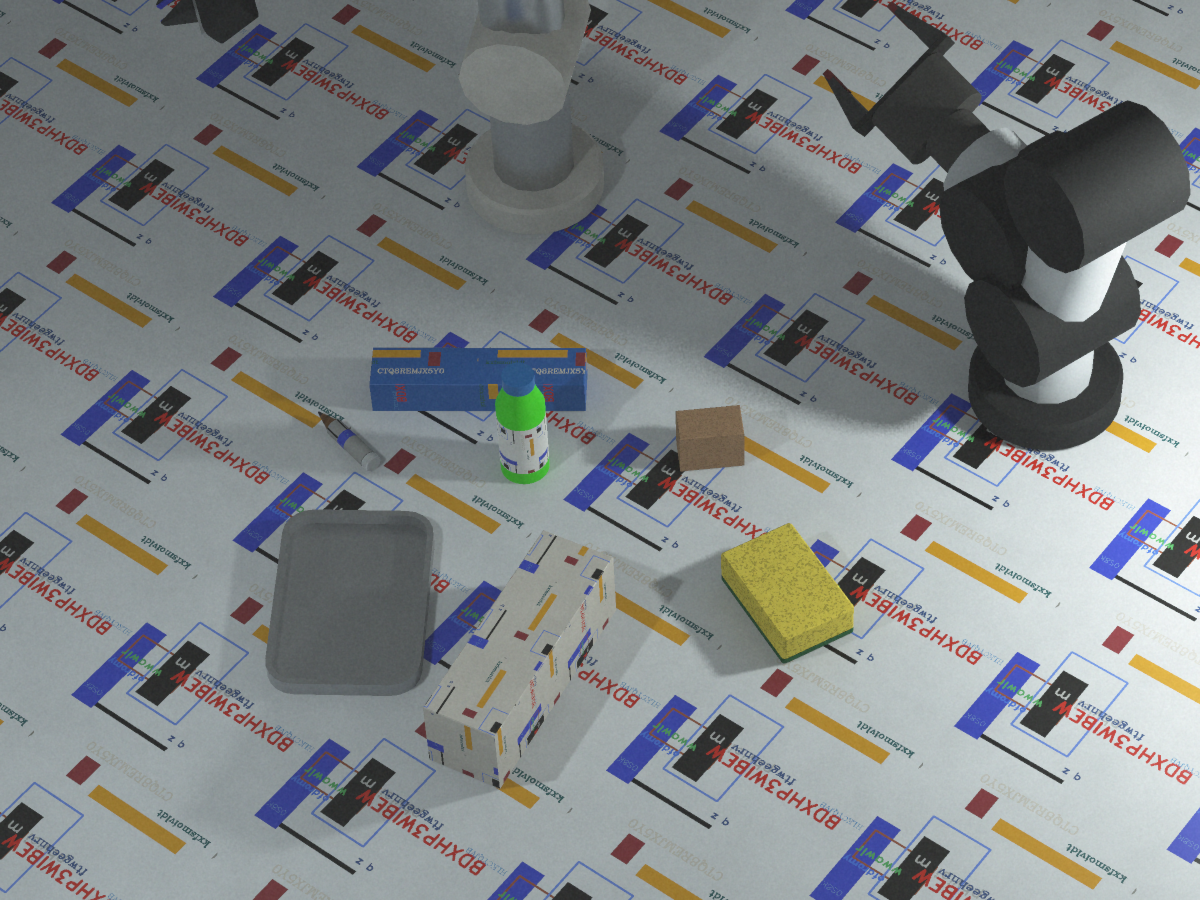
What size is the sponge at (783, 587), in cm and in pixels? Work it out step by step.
Physical size ≈ 11.8 cm
Edges: (750, 541), (825, 644)
Size in the image = √((825 - 750)² + (644 - 541)²) = 127 px
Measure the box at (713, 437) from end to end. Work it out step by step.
Physical size ≈ 6.2 cm
Edges: (676, 441), (743, 435)
Size in the image = √((743 - 676)² + (441 - 435)²) = 67 px
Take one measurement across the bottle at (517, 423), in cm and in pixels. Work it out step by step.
Physical size ≈ 4.5 cm
Edges: (497, 425), (546, 421)
Size in the image = √((546 - 497)² + (425 - 421)²) = 49 px
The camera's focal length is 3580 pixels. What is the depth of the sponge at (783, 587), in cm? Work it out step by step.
Distance = focal length × physical size / size in the image = 3580 × 11.8 / 127 = 332.6 cm
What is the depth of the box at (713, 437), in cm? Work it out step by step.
Distance = focal length × physical size / size in the image = 3580 × 6.2 / 67 = 331.3 cm
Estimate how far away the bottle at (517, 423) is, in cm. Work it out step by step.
Distance = focal length × physical size / size in the image = 3580 × 4.5 / 49 = 328.8 cm
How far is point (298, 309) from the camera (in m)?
3.484
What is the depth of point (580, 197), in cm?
352.1
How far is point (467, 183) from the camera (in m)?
3.548
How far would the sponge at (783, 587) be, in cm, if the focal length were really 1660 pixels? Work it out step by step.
Distance = focal length × physical size / size in the image = 1660 × 11.8 / 127 = 154.2 cm
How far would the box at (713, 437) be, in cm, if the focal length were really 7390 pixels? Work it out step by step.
Distance = focal length × physical size / size in the image = 7390 × 6.2 / 67 = 683.9 cm
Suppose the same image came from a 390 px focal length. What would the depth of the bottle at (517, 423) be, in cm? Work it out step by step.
Distance = focal length × physical size / size in the image = 390 × 4.5 / 49 = 35.8 cm
